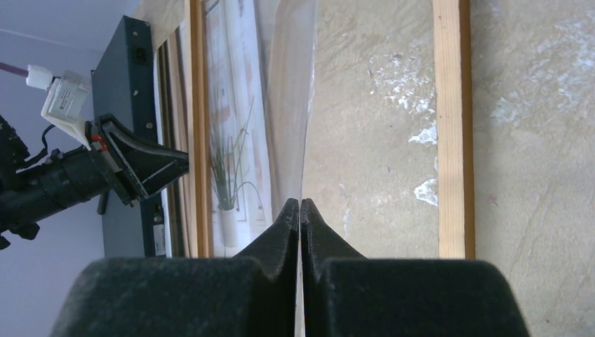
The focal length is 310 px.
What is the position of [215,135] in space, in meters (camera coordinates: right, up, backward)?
(-0.114, 0.049, -0.394)

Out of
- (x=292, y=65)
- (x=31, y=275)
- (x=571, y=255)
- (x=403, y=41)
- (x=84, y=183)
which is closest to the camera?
(x=571, y=255)

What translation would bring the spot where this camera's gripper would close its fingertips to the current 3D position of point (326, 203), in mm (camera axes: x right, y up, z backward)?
(22, -12, -119)

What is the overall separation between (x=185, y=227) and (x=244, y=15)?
0.310 m

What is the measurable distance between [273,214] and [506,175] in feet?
0.670

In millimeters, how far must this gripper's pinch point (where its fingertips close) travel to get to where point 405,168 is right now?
102

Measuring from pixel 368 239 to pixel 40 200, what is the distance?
338mm

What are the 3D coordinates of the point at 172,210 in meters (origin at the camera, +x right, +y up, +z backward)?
(-0.215, -0.060, -0.498)

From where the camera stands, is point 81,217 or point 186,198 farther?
point 81,217

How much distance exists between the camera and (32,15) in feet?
2.105

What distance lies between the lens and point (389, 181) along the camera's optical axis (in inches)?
8.87

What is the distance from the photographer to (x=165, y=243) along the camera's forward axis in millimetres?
513

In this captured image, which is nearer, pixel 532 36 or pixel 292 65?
pixel 532 36

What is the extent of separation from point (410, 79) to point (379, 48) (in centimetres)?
3.7

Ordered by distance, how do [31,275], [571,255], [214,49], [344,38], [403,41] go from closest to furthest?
1. [571,255]
2. [403,41]
3. [344,38]
4. [214,49]
5. [31,275]

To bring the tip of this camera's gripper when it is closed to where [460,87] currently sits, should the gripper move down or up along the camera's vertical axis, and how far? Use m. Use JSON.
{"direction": "up", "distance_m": 0.068}

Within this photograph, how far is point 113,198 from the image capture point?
619 millimetres

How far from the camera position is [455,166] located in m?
0.192

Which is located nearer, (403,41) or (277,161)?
(403,41)

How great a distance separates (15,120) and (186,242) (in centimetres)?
54.5

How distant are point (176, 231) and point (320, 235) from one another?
0.452 metres

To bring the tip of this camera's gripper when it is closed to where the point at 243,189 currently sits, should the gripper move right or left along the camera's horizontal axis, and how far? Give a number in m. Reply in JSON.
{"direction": "left", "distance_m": 0.067}

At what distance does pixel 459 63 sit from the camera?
0.185 metres

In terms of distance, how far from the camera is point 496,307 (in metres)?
0.031

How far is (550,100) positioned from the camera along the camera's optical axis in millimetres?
158

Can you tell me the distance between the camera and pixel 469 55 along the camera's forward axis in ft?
0.607

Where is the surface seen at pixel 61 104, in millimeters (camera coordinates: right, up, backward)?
(-238, 68, -297)
